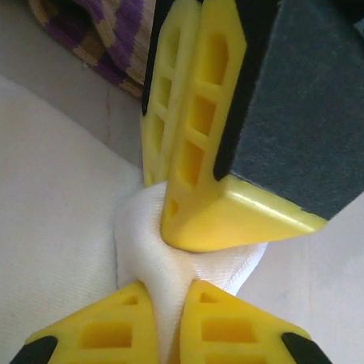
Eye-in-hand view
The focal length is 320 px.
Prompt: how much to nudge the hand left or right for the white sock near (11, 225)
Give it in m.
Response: left: 0.046 metres

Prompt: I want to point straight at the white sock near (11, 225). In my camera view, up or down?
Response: up

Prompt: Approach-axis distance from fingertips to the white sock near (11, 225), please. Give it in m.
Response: 0.008 metres

